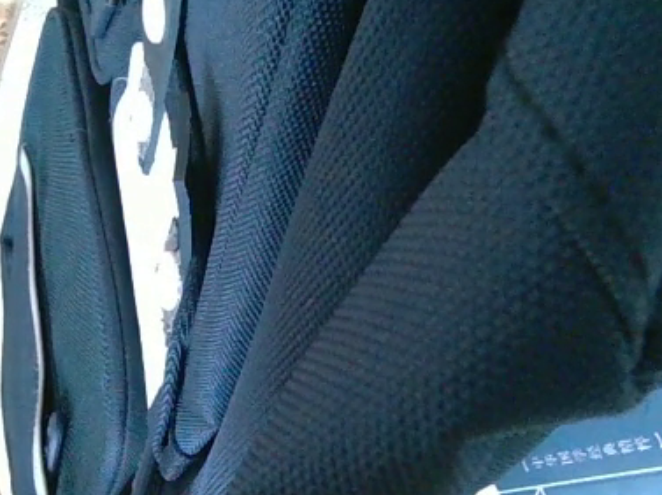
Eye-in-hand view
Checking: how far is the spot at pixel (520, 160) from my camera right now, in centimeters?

6.4 centimeters

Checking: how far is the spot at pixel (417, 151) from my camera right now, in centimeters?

8.4 centimeters

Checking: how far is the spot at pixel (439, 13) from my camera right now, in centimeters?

8.0 centimeters

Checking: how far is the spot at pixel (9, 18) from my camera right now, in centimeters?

50.2 centimeters

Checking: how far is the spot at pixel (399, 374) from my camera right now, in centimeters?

6.6 centimeters

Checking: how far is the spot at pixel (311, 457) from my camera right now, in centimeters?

6.8 centimeters

